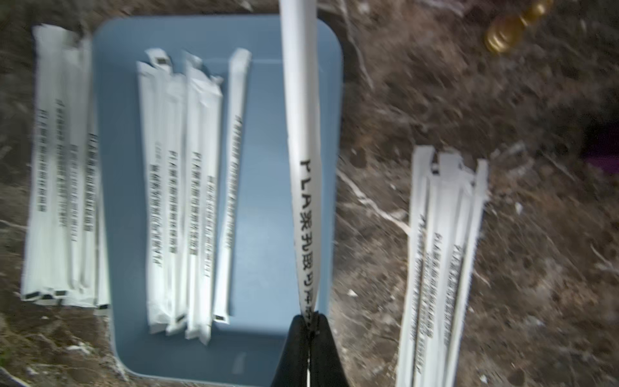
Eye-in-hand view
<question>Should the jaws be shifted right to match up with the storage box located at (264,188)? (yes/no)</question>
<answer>No.</answer>
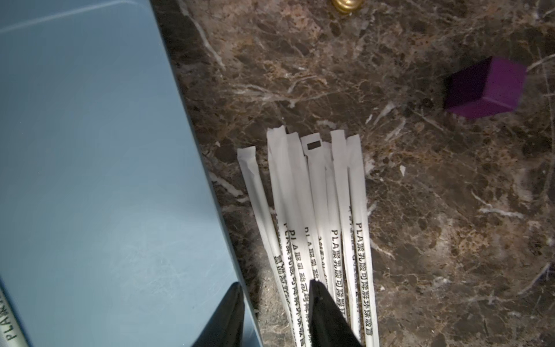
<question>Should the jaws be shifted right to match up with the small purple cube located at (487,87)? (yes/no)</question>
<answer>Yes.</answer>
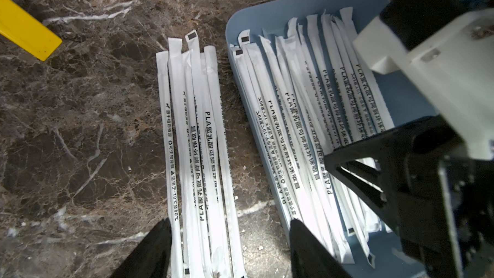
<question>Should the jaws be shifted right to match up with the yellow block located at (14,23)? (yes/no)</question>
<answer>No.</answer>
